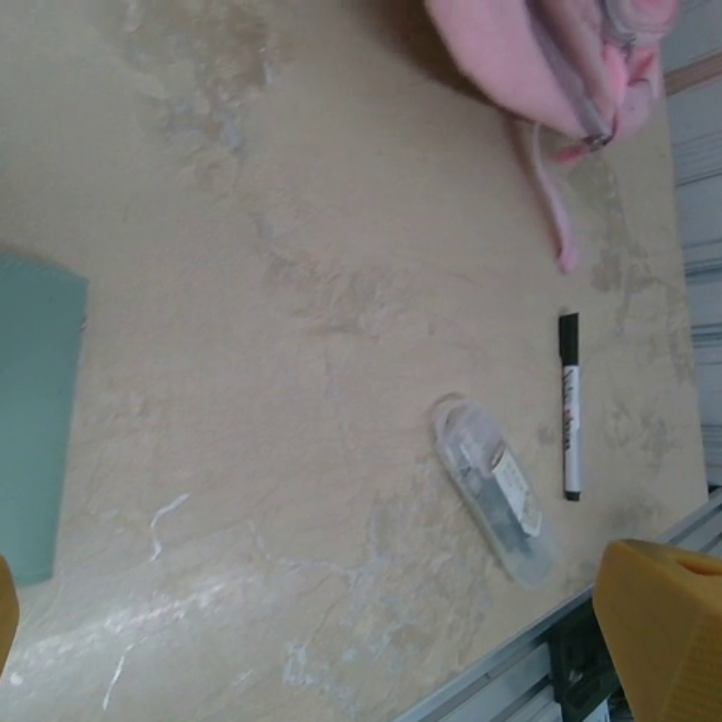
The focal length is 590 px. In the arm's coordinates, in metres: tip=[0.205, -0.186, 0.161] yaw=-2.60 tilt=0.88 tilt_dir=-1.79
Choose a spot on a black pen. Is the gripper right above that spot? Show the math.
Black pen: pixel (567, 408)
Spot straight below the gripper: (52, 507)
Offset right in the picture ≈ 0.379 m
Offset up in the picture ≈ 0.048 m
Picture right, in the arm's axes = (cos(yaw), sin(yaw)) = (cos(-2.60), sin(-2.60)) = (-0.857, -0.516)
Picture up, in the arm's axes = (-sin(yaw), cos(yaw)) = (0.516, -0.857)
Move = offset right × picture right + offset up × picture up = 0.379 × (-0.857, -0.516) + 0.048 × (0.516, -0.857) = (-0.300, -0.237) m
Target = tip + move = (0.205, -0.186) + (-0.300, -0.237) = (-0.095, -0.423) m
Length of the move = √((-0.300)² + (-0.237)²) = 0.382 m
Lined up (within 0.02 m)? 0.382 ≥ 0.02, so no
